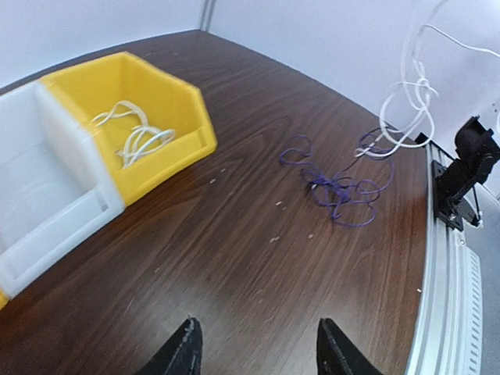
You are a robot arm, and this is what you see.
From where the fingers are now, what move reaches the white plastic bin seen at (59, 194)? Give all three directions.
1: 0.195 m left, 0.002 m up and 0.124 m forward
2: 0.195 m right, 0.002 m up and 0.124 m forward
1
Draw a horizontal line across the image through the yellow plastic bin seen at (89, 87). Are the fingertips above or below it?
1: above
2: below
2
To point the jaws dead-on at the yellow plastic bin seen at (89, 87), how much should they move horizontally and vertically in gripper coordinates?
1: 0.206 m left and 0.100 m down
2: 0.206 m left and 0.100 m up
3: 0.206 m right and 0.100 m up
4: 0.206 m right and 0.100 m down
2
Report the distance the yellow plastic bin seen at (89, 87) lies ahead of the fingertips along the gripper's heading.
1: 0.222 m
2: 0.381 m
1
